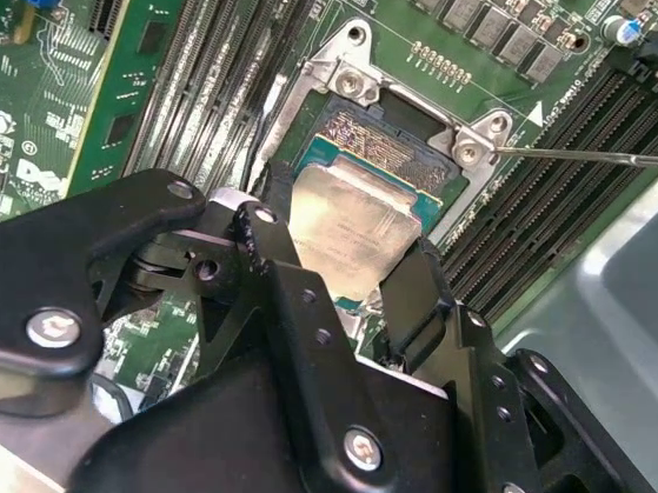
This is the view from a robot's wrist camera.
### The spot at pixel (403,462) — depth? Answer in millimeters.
About 71 millimeters.

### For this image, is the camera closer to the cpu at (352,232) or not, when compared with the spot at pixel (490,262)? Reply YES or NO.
YES.

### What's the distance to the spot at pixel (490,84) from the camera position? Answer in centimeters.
About 15.2 centimeters.

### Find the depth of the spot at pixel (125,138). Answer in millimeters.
About 149 millimeters.

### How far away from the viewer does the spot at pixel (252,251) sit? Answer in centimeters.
About 9.7 centimeters.

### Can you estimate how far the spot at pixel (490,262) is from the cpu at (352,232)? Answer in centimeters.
About 7.0 centimeters.

